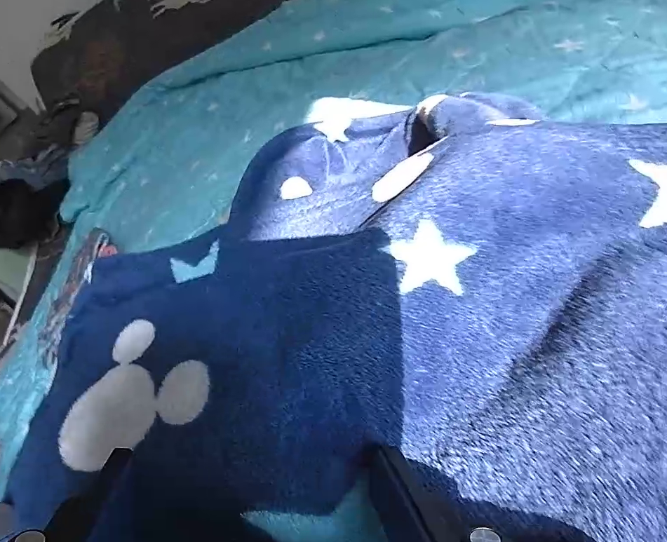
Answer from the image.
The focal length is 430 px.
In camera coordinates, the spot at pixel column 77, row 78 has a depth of 105.8 centimetres.
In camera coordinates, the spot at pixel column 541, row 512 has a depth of 9.2 centimetres.
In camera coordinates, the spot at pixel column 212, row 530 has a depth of 11.0 centimetres.
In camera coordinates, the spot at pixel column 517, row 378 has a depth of 11.8 centimetres.
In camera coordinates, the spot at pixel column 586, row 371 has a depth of 10.9 centimetres.
